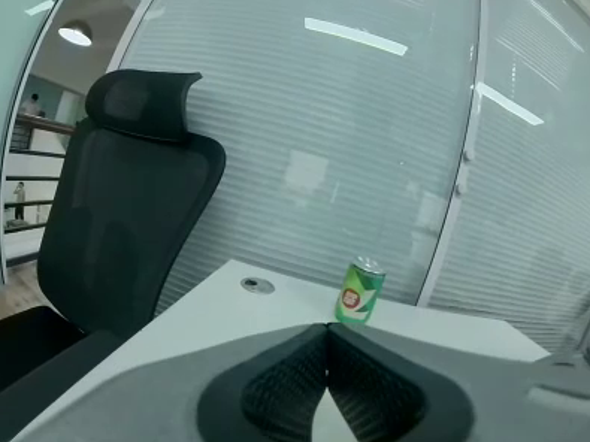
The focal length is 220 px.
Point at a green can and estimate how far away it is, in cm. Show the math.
Pixel: (363, 282)
Endpoints: (342, 286), (377, 298)
Size in the image = sqrt((377 - 342)^2 + (298 - 286)^2) = 37 px
Physical size ≈ 6.2 cm
Depth = focal length * physical size / size in the image = 220 * 6.2 / 37 = 36.9 cm
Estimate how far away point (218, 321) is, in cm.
27.5
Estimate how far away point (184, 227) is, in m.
0.39
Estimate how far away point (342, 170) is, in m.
0.56
